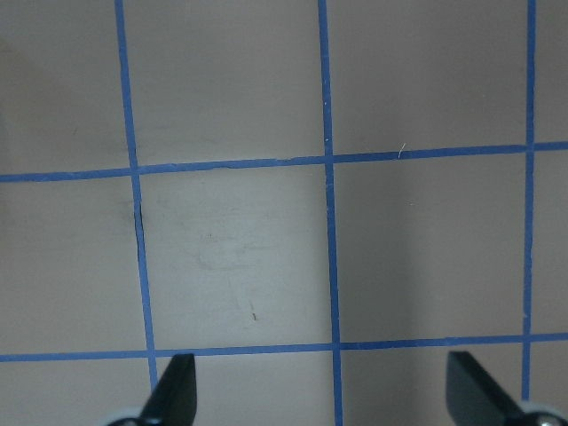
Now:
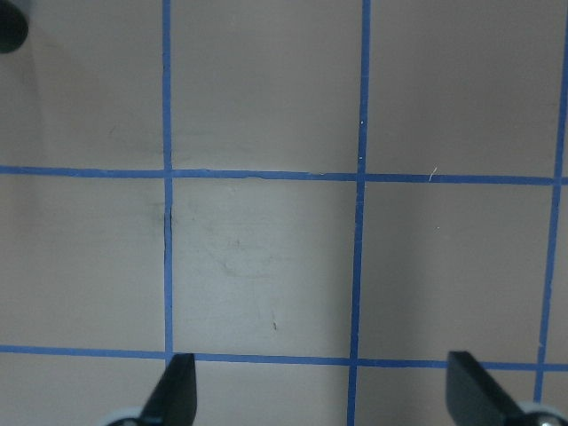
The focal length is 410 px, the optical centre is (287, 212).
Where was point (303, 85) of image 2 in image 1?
[262, 70]
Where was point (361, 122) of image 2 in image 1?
[324, 103]
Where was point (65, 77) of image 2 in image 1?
[23, 82]
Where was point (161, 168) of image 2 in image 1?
[127, 165]
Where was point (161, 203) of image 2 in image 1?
[130, 201]
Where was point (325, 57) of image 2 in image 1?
[282, 39]
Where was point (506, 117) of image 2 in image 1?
[472, 86]
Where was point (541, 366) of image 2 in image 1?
[528, 337]
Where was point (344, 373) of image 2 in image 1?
[328, 358]
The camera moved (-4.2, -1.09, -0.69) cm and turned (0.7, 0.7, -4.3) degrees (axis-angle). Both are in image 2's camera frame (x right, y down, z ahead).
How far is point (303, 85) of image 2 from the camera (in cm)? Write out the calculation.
In image 1: (262, 70)
Lens distortion: small
Without the rotation = (262, 70) rotated by (-0.7, -0.7, 4.3) degrees = (268, 74)
Disparity in x = 268 - 303 = -35 px
Pixels from centre = 268 - 287 = -19 px
Depth = (focal length * move right - pixels from centre * move ahead) / disparity = (410 * (-4.2) - (-19) * (-0.69)) / (-35) = (-1722 - 13.11) / (-35) = -1735.11 / (-35) = 49.6 cm
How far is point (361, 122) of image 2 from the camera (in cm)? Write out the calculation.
In image 1: (324, 103)
Lens distortion: small
Without the rotation = (324, 103) rotated by (-0.7, -0.7, 4.3) degrees = (327, 111)
Disparity in x = 327 - 361 = -34 px
Pixels from centre = 327 - 287 = 40 px
Depth = (focal length * move right - pixels from centre * move ahead) / disparity = (410 * (-4.2) - 40 * (-0.69)) / (-34) = (-1722 - (-27.6)) / (-34) = -1694.4 / (-34) = 49.8 cm
